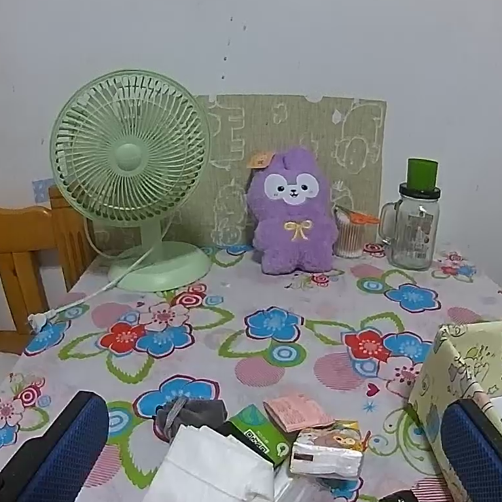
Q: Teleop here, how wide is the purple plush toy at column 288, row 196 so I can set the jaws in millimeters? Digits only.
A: 127
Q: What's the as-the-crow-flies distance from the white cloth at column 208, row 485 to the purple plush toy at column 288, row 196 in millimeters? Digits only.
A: 497
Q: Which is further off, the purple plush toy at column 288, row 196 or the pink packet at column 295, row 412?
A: purple plush toy
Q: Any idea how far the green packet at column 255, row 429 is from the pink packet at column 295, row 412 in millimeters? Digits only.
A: 41
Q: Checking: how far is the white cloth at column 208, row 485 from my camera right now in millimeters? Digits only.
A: 241
